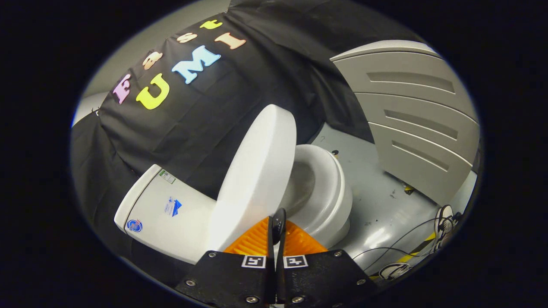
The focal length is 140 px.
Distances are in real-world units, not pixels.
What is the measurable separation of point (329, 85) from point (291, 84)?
299mm

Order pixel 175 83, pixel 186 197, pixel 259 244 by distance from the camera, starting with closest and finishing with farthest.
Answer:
1. pixel 259 244
2. pixel 186 197
3. pixel 175 83

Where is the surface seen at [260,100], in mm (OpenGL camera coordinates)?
(-97, 449, -960)

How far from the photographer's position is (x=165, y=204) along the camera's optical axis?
0.909 feet

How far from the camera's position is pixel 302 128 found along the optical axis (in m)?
1.110

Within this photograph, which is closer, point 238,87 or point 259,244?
point 259,244

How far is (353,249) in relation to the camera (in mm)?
349

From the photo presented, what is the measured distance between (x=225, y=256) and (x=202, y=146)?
1.000 m

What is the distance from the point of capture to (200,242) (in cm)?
26.2

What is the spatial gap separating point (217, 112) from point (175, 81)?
20.57 inches

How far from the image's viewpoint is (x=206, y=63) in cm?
78.1

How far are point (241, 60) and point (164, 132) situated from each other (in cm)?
86.2

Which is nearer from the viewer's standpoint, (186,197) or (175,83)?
(186,197)

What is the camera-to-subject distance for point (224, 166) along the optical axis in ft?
3.258

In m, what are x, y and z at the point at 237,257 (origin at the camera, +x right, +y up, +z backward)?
(-0.023, -0.071, -0.060)

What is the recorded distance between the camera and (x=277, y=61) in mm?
902

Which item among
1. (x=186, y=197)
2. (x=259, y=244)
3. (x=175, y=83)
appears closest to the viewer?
(x=259, y=244)

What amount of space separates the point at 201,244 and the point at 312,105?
1.213 m

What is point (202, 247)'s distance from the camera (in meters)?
0.248

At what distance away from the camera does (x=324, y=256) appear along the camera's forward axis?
0.058 metres

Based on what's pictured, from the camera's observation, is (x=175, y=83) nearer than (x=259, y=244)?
No

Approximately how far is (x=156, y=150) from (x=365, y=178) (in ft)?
4.571

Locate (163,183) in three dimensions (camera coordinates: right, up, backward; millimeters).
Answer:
(-341, -97, -327)
